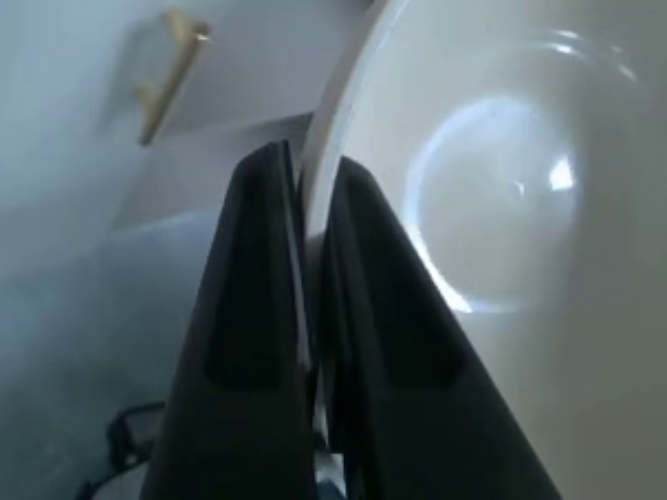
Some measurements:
1. What's the depth to the brass handle @ column 170, row 71? Reply in plain English.
425mm.
2. Range to the surface at column 249, row 23? Reply in plain English.
It's about 705mm away.
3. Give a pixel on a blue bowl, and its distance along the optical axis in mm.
The camera can't see the blue bowl from here.
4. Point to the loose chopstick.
The camera can't see the loose chopstick from here.
5. Find the distance between the surface at column 67, row 117 and the camera. Reply in plain English.
About 440mm from the camera.
